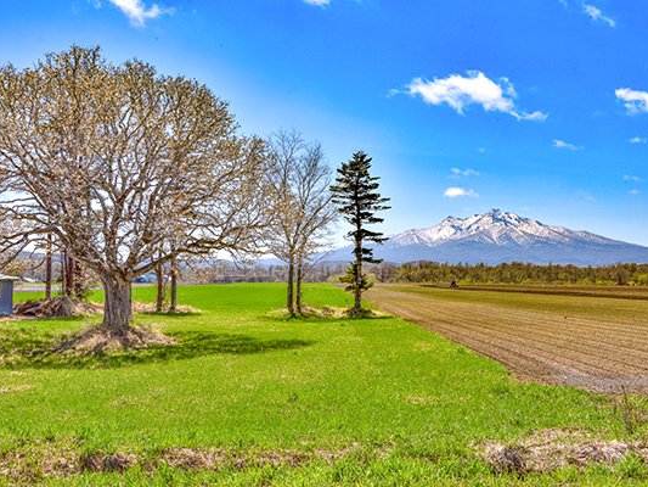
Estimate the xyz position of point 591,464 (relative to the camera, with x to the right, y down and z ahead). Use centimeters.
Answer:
(424, 350, 800)

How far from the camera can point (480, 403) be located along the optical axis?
44.7 ft

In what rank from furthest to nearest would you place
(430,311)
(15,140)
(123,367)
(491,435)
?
(430,311), (15,140), (123,367), (491,435)

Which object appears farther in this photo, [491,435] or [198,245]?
[198,245]

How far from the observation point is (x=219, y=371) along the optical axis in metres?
18.8

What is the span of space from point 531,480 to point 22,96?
1031 inches

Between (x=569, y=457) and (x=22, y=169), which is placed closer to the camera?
(x=569, y=457)

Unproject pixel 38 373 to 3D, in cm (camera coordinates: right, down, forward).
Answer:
(-1059, 480, 1849)

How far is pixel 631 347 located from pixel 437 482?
25.3m

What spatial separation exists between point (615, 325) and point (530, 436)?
36495mm

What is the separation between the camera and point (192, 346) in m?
26.3

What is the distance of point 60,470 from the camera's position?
8.30m

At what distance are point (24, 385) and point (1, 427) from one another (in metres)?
6.31

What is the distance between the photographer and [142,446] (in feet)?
29.4

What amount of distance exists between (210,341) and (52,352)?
26.6ft

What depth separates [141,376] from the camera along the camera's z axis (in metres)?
17.7

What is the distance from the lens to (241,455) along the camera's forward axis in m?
8.60

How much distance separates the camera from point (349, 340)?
97.9 ft

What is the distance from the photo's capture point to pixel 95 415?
1202cm

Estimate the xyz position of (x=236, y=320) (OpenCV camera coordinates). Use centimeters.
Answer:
(-774, 683, 4432)

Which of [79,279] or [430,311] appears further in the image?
[430,311]

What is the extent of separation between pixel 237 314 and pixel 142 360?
30.5m

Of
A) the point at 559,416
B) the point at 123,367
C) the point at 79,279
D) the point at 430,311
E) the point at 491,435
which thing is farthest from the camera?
the point at 430,311
